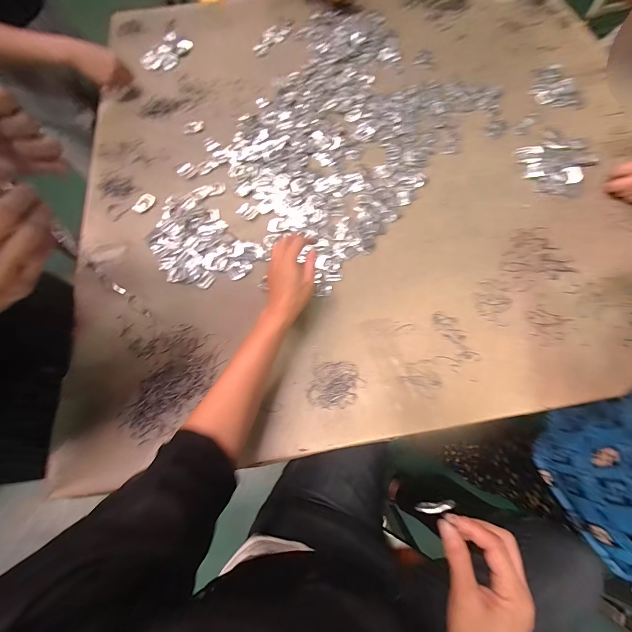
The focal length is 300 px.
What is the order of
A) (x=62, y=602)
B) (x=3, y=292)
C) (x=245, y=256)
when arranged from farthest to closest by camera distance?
(x=245, y=256), (x=3, y=292), (x=62, y=602)

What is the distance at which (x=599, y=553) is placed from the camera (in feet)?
1.44

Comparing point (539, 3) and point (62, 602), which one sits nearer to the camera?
point (62, 602)

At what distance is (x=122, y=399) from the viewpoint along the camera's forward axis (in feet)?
1.50

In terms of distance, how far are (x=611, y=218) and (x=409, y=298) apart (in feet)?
1.28

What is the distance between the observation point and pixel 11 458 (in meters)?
0.41

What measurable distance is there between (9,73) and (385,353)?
3.710 ft

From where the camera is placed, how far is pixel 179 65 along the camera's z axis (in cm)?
80.8

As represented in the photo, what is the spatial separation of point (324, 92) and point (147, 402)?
0.77m

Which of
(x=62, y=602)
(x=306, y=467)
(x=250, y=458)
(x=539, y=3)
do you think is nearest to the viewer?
(x=62, y=602)

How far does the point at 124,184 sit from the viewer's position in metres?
0.62

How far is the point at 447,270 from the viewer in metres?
0.53

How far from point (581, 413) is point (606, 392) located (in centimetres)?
6.9

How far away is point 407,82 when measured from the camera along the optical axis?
2.447 ft

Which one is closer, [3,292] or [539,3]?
[3,292]

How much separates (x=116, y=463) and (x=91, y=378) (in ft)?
0.44

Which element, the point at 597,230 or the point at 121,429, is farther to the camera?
the point at 597,230

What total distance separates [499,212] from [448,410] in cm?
38.9

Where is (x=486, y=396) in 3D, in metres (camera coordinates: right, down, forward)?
(0.253, 0.120, 0.442)

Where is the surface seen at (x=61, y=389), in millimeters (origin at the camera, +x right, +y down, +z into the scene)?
(-390, 112, 456)

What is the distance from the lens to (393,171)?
606mm

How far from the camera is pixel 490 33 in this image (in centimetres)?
77.4

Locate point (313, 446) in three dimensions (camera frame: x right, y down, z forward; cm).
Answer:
(-0.4, 18.7, 42.8)
